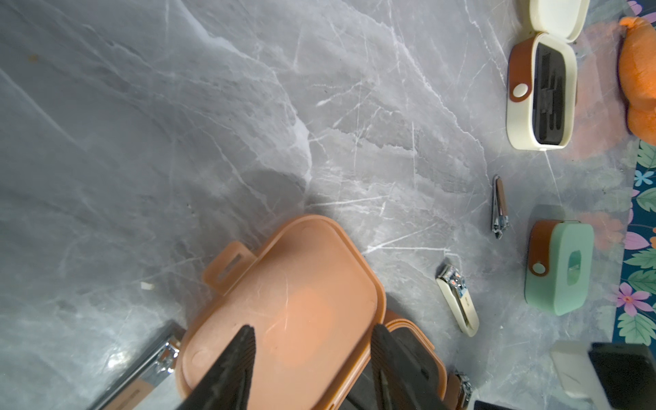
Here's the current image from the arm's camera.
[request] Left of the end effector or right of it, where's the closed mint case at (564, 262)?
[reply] right
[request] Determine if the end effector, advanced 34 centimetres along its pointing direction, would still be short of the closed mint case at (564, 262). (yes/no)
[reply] no
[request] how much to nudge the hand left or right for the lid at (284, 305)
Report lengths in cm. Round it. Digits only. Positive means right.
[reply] -2
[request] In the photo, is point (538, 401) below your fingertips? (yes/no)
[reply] yes
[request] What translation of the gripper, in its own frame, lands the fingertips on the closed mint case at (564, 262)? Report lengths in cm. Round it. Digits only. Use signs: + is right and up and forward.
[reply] [30, -9, 15]
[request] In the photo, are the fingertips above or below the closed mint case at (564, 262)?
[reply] below
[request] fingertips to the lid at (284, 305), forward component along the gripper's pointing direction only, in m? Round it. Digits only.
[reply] 0.03
